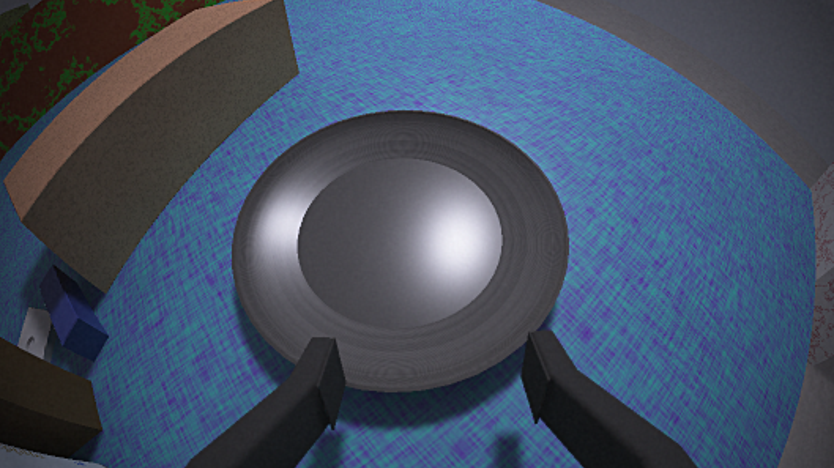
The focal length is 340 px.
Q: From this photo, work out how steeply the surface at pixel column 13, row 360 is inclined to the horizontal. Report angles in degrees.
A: 90
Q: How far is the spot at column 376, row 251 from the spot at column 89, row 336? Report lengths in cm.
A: 18.9
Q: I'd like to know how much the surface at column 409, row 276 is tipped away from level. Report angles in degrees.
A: 0
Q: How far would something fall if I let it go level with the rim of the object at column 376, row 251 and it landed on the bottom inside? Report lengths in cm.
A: 1.7
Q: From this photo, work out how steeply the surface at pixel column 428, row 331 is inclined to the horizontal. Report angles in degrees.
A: 20
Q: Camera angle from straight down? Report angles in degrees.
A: 35
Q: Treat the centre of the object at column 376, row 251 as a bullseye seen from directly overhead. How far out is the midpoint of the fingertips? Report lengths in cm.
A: 8.1
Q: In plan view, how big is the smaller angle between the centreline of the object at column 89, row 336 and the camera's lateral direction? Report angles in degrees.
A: 28
